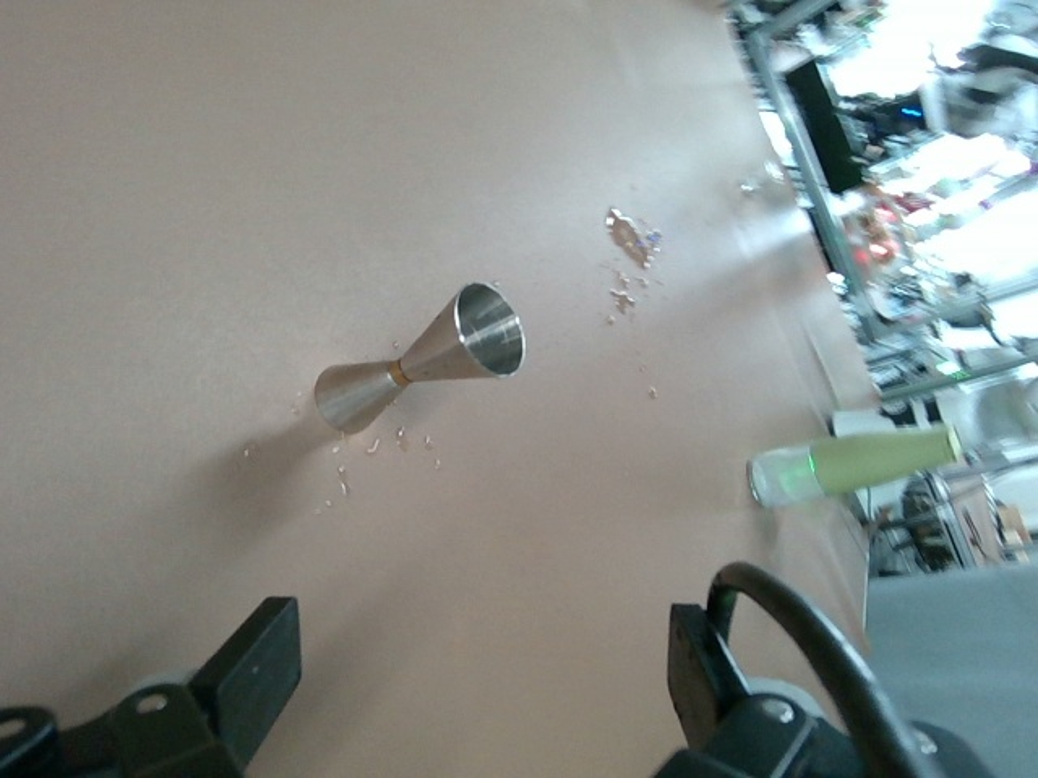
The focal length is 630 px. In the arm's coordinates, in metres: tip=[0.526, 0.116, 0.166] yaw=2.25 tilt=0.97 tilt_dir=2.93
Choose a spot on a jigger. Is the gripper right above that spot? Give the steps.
Jigger: at (445, 357)
Spot straight below the gripper: (484, 633)
Gap right in the image: about 0.044 m (measured in the arm's xy plane; from this camera angle, the point appears left of the landing spot)
Gap up in the image: about 0.129 m
Image right, in the arm's axes = (cos(yaw), sin(yaw)) = (cos(2.25), sin(2.25)) = (-0.628, 0.778)
Image up, in the arm's axes = (-sin(yaw), cos(yaw)) = (-0.778, -0.628)
Move = gap right * image right + gap up * image up = 0.044 * (-0.628, 0.778) + 0.129 * (-0.778, -0.628) = (-0.128, -0.047) m
Goal = tip + move = (0.526, 0.116) + (-0.128, -0.047) = (0.398, 0.069) m
Distance to move = sqrt((-0.128)^2 + (-0.047)^2) = 0.136 m
Lined up (within 0.02 m)? 0.136 >= 0.02, so no
